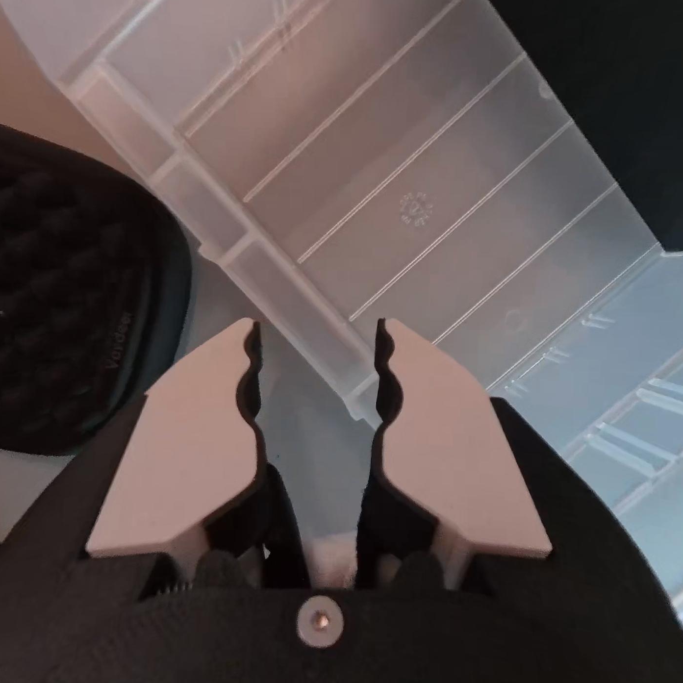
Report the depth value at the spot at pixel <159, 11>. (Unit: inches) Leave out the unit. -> 4.5
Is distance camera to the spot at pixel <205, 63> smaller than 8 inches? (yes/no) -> yes
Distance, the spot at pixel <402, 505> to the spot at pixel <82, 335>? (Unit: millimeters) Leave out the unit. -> 144
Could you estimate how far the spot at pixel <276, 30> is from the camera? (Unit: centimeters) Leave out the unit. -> 16.2
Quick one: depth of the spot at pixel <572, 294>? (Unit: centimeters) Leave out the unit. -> 19.0
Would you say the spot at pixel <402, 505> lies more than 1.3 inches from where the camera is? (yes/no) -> yes
